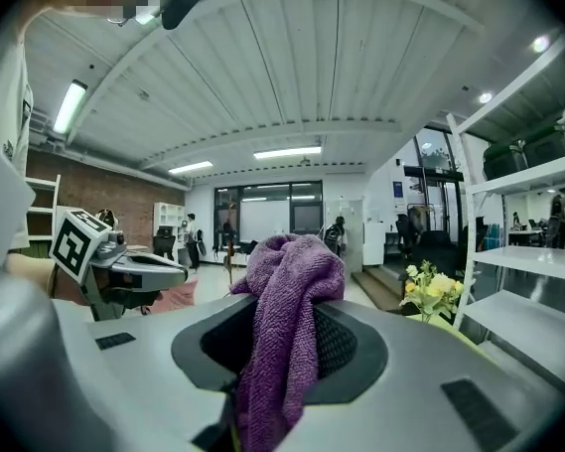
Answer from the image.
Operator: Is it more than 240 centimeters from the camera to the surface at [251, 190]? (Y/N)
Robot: Y
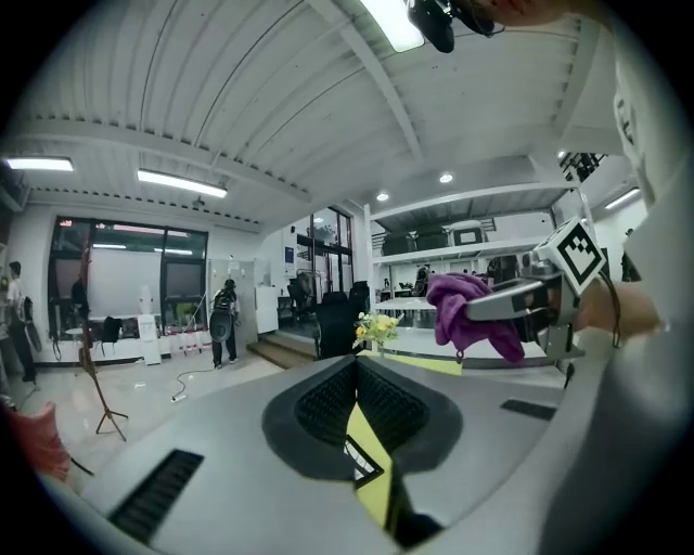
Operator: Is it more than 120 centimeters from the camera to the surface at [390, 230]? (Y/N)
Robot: Y
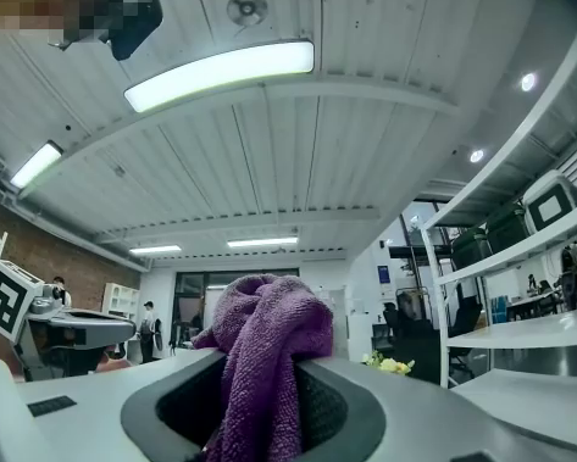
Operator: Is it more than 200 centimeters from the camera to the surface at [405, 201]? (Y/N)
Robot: Y
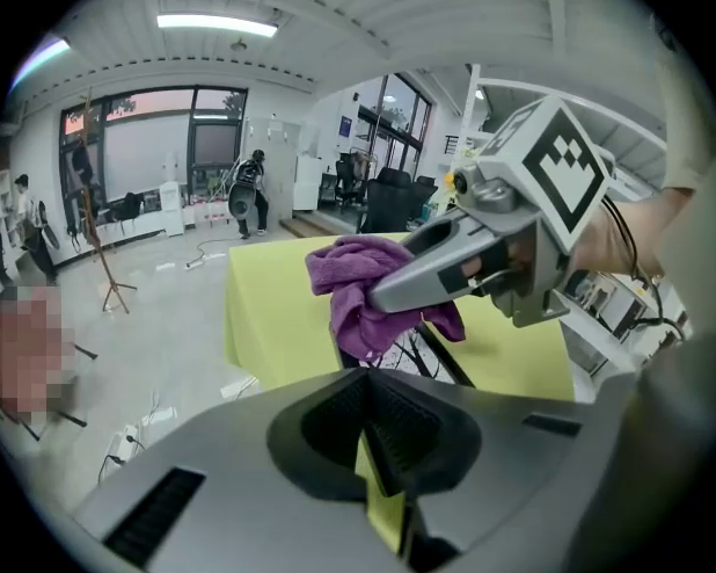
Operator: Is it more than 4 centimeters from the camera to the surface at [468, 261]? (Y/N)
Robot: Y
